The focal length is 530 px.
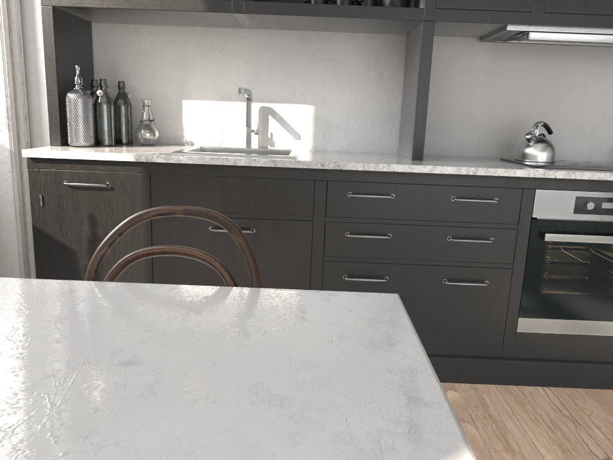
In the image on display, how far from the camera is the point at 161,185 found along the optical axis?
218 centimetres

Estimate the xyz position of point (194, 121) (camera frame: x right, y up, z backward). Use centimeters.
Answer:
(-57, 58, -272)

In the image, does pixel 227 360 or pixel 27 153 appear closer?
pixel 227 360

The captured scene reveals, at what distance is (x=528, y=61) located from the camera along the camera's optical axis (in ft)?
8.64

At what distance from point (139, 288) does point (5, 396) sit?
1.37 feet

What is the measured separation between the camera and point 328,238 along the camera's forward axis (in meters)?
2.22

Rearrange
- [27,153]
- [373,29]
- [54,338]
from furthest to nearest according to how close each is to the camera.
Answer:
[373,29] → [27,153] → [54,338]

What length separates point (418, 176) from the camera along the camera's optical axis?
216 centimetres

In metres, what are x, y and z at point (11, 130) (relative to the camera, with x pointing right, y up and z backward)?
(-1.45, 0.51, -2.61)

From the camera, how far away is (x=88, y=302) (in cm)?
97

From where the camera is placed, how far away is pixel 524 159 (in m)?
2.47

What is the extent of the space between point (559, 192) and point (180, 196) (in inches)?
61.1

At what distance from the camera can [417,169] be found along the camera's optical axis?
2121mm

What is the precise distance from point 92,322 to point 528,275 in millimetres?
1881

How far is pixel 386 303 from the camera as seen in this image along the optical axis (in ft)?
3.34

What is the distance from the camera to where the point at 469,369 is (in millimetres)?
2323

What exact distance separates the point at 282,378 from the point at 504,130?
2.36 metres

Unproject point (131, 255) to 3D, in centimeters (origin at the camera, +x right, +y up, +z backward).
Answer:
(-38, -5, -115)

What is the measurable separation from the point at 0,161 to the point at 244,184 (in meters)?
1.36

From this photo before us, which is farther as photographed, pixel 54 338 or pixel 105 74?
pixel 105 74

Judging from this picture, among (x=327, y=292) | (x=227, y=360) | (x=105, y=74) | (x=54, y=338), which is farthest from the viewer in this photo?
(x=105, y=74)

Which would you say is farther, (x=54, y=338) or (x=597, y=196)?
(x=597, y=196)

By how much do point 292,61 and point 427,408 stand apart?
227 cm
